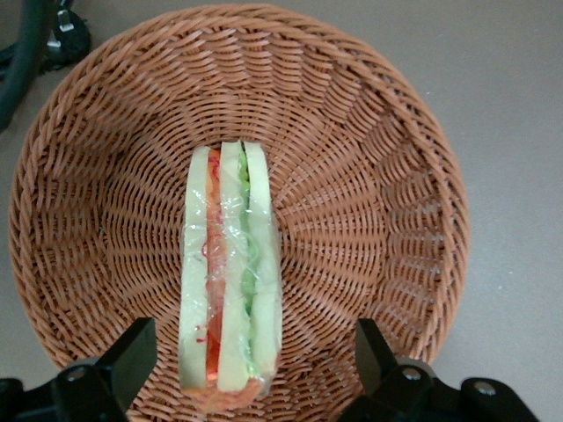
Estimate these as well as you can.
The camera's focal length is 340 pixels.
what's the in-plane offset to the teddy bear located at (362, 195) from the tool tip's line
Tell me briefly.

I can't tell, because I don't see any teddy bear.

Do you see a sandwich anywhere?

yes

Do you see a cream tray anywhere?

no

